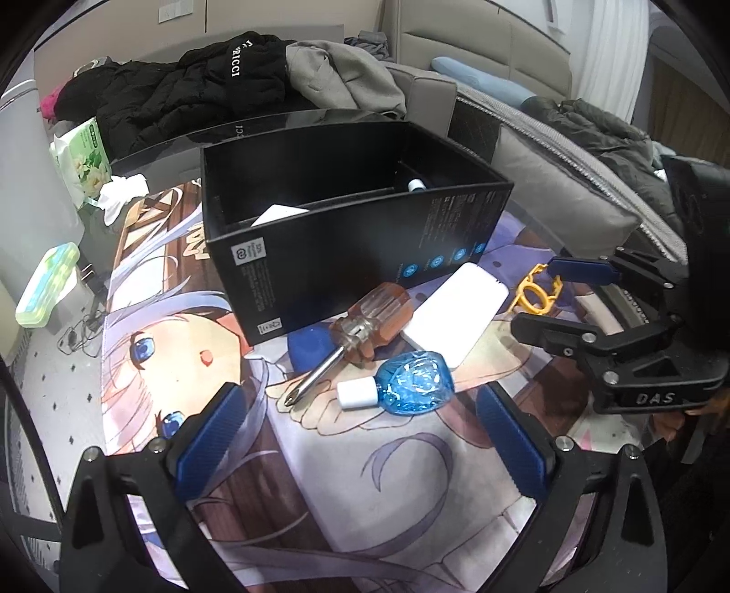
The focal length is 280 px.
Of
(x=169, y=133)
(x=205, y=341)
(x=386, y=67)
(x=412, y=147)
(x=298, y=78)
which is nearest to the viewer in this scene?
(x=205, y=341)

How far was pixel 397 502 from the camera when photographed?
103 mm

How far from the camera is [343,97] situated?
26.55 inches

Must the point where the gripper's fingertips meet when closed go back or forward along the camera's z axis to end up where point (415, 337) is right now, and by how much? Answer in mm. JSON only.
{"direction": "forward", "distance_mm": 22}

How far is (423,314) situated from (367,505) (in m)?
0.108

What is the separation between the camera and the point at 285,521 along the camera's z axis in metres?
0.092

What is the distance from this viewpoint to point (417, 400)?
123 mm

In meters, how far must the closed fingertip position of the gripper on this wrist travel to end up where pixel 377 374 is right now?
0.007

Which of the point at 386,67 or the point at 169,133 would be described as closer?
the point at 169,133

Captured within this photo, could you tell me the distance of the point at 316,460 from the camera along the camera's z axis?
0.113 m

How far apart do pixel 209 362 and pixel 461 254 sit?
17.4cm

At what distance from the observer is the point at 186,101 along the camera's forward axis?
19.81 inches

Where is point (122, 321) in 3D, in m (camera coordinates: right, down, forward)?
(-0.167, 0.013, 0.141)

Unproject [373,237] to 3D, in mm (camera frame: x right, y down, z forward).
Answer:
(5, -31, 130)

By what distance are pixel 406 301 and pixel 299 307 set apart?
0.055 m

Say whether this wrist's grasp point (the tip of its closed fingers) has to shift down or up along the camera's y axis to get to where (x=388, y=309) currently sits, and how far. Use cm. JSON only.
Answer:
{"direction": "up", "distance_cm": 3.2}

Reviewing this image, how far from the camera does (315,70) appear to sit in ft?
1.961

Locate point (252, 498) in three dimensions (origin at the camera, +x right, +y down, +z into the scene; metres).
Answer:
(-0.050, 0.088, 0.096)

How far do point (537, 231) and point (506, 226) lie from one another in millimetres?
49

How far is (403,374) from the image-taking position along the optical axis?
5.04 inches

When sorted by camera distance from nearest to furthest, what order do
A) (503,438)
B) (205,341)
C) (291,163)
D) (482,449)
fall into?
(503,438), (482,449), (205,341), (291,163)

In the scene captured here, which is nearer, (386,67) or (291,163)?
(291,163)

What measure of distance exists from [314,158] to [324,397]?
0.174 m

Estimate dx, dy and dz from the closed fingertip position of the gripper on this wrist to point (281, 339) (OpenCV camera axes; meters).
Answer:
(-0.045, -0.015, 0.020)

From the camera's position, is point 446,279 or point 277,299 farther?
point 446,279

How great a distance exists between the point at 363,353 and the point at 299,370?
0.119ft

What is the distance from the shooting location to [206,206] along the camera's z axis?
10.2 cm
